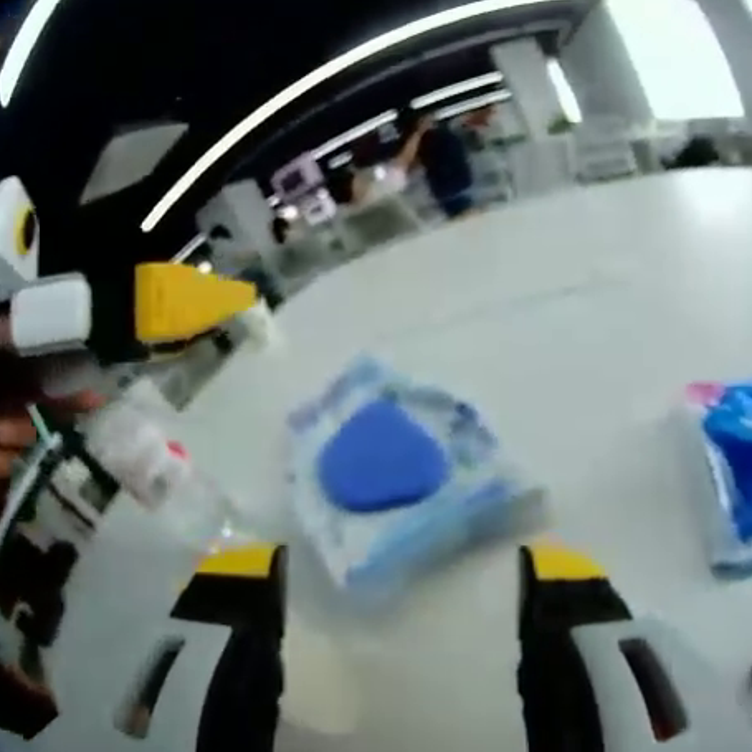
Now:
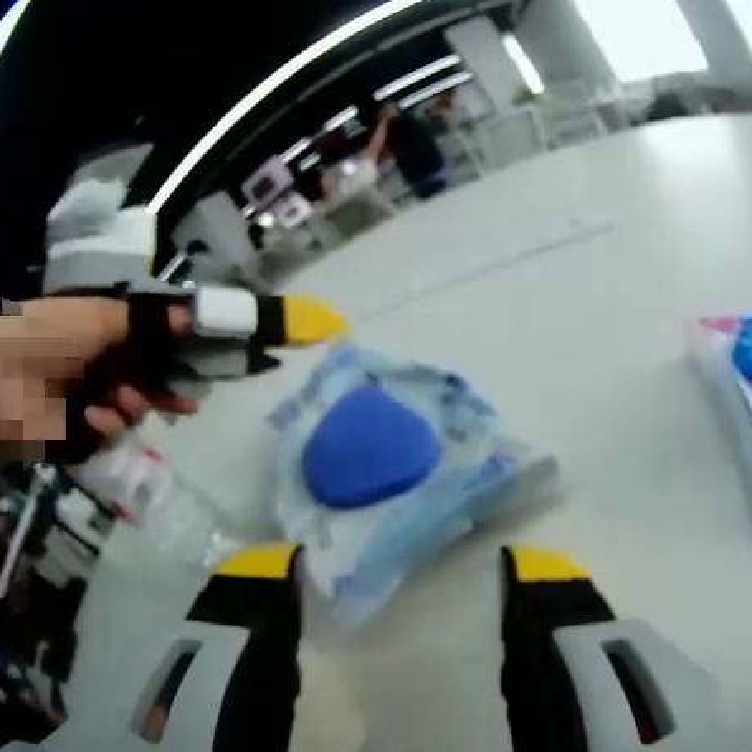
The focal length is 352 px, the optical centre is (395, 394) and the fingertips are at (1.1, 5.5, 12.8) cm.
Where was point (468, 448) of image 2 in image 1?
[472, 472]
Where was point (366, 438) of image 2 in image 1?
[380, 451]
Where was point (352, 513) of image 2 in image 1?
[364, 517]
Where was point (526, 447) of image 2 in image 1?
[523, 476]
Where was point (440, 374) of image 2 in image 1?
[454, 402]
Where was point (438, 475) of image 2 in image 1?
[444, 493]
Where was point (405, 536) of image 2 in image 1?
[410, 543]
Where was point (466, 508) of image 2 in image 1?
[466, 525]
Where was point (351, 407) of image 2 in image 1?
[368, 421]
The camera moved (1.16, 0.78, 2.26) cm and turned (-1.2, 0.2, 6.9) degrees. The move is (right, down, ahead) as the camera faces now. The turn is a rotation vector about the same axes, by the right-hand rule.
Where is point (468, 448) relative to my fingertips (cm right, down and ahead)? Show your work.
Match in image 1: (472, 472)
Lens distortion: too large to triangulate
Depth ≈ 15.8 cm
Right of the camera = (x − centre x) × depth ÷ focal length = (468 − 395) × 15.8 ÷ 352 = 3.3 cm
Down from the camera = (y − centre y) × depth ÷ focal length = (448 − 394) × 15.8 ÷ 352 = 2.4 cm
Offset = (right, down, depth) − fingertips = (3.3, 2.4, 15.8) − (1.1, 5.5, 12.8) = (2.2, -3.1, 3.0) cm
Would the fingertips close on that exact spot? no
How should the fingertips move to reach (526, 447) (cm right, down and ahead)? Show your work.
Match in image 1: (523, 476)
Lens distortion: small
Corrected for the turn = (523, 476) rotated by (1.2, -0.2, -6.9) degrees = (530, 452)
Shift in y = 452 − 447 = 5 px, too small to triangulate
Depth ≈ 13.6 cm
Right of the camera ≈ 5.3 cm
Down from the camera ≈ 2.2 cm
Offset = (right, down, depth) − fingertips = (5.3, 2.2, 13.6) − (1.1, 5.5, 12.8) = (4.2, -3.3, 0.8) cm
Would the fingertips close on that exact spot? no
